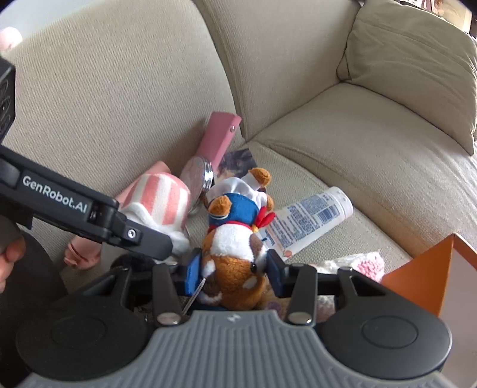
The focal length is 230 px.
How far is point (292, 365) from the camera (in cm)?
3.8
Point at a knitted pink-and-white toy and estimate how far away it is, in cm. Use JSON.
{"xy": [361, 263], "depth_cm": 16.1}
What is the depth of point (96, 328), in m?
0.045
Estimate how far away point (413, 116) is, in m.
0.367
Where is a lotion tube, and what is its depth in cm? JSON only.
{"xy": [307, 218], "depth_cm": 23.5}
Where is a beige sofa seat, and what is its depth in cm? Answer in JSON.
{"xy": [343, 125], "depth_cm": 35.9}
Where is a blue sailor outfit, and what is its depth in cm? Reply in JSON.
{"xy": [242, 209], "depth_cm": 15.6}
